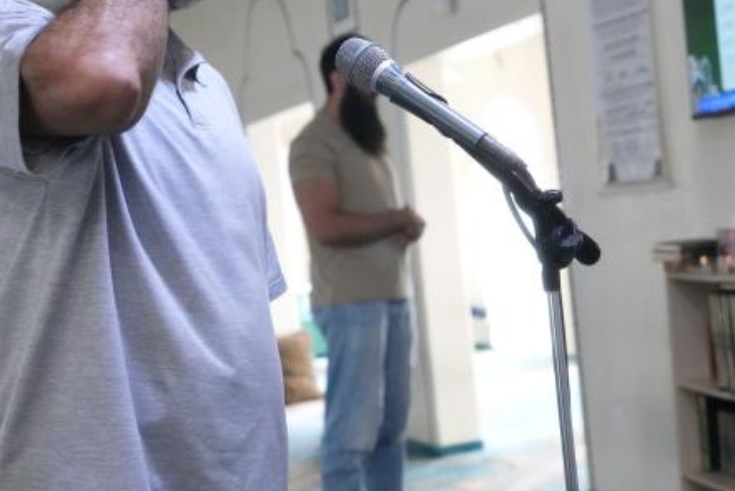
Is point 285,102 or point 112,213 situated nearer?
point 112,213

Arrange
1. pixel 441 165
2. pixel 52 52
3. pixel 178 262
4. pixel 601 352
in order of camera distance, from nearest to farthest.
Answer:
1. pixel 52 52
2. pixel 178 262
3. pixel 601 352
4. pixel 441 165

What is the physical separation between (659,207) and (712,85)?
63 cm

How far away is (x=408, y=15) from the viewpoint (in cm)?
569

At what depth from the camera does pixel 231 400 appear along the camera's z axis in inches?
45.6

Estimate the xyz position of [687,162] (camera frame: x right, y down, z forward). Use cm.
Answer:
(99, -26, 379)

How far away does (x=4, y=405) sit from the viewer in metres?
1.12

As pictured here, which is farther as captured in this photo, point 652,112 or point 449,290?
point 449,290

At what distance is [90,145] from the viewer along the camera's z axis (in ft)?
3.58

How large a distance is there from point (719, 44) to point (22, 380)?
2.69 metres

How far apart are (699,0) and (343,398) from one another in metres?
1.60

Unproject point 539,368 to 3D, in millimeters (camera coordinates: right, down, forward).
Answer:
(1229, 875, 8835)

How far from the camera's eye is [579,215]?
450cm

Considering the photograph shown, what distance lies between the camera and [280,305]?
9.42 metres

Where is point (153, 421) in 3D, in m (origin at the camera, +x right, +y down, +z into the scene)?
(-0.19, 0.15, 1.12)

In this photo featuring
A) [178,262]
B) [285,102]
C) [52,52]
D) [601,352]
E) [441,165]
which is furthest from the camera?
[285,102]

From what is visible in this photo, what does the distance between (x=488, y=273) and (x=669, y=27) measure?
7423 millimetres

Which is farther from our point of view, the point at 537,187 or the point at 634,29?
the point at 634,29

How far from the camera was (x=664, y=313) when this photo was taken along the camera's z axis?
4.02 meters

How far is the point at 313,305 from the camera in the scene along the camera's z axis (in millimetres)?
4041

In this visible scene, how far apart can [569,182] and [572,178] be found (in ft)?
0.11

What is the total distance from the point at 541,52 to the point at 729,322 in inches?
298

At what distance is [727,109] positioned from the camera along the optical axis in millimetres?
3349
